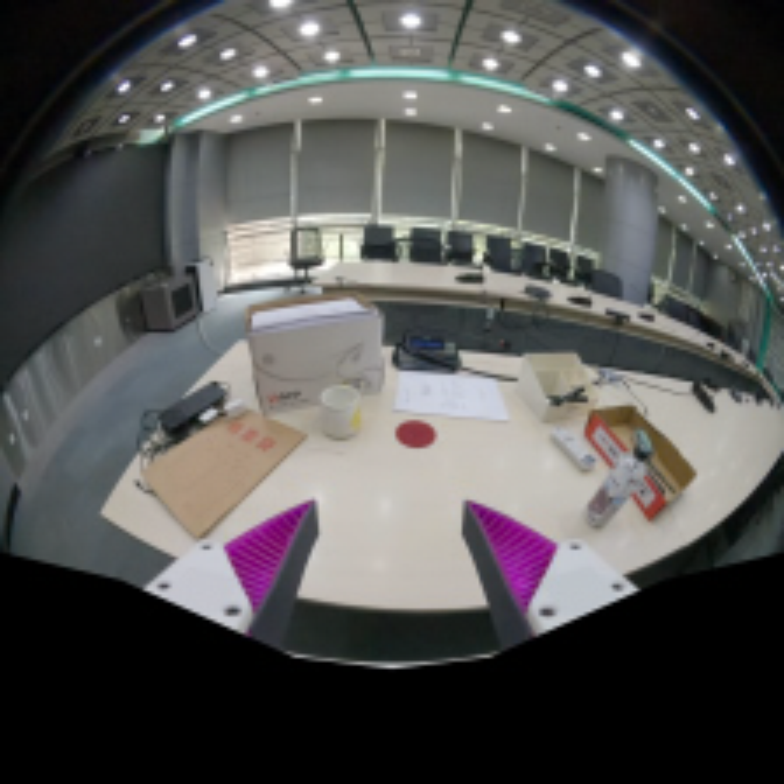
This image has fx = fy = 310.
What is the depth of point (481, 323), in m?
2.280
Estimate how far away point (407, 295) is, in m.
1.928
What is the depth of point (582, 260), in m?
5.039
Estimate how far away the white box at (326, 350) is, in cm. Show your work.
Actual size ≈ 29.5 cm
Opposite edges: (254, 361), (379, 342)
Size in the image = √((379 - 254)² + (361 - 342)²) = 126 px
Distance from the camera = focal length × actual size / size in the image = 310 × 29.5 / 126 = 72.6 cm
